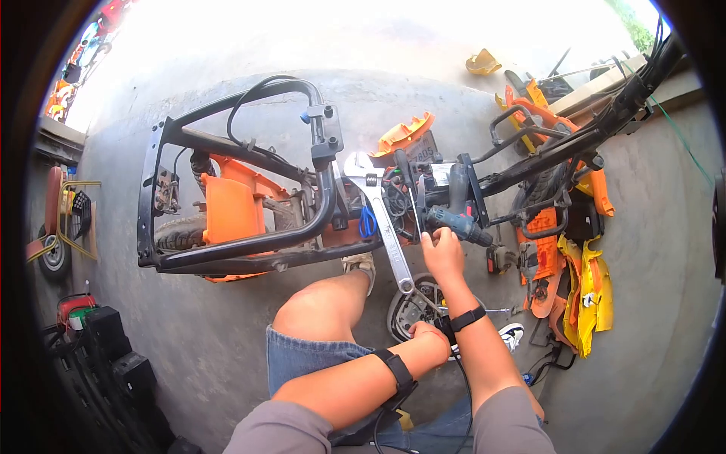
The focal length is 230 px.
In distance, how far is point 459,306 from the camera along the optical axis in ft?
1.323

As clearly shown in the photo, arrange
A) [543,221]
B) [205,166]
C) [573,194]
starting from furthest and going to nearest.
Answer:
[543,221], [573,194], [205,166]

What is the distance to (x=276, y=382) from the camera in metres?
0.267

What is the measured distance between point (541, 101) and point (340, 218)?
1.241m

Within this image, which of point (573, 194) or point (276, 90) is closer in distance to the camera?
point (276, 90)

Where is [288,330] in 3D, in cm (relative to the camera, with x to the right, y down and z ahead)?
(-11.8, 13.7, 26.8)

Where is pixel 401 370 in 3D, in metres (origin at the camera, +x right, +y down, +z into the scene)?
(0.032, 0.195, 0.271)

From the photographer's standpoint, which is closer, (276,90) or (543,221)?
(276,90)

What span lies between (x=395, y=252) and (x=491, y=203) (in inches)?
24.15

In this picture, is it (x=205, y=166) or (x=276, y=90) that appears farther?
(x=205, y=166)

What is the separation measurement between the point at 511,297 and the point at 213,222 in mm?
1154

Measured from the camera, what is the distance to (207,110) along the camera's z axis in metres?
0.227

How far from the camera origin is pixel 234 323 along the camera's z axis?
0.723m

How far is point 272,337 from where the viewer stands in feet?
0.903

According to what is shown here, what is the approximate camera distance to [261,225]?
20.60 inches

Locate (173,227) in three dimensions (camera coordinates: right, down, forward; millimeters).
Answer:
(-449, 1, 364)

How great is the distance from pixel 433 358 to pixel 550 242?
100.2 centimetres

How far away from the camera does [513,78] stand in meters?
1.225

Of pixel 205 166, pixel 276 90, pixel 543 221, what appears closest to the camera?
pixel 276 90

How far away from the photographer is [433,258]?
0.470 m

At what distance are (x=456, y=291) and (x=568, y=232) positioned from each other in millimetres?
889

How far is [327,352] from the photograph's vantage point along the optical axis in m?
0.272

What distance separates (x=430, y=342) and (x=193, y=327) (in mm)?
955
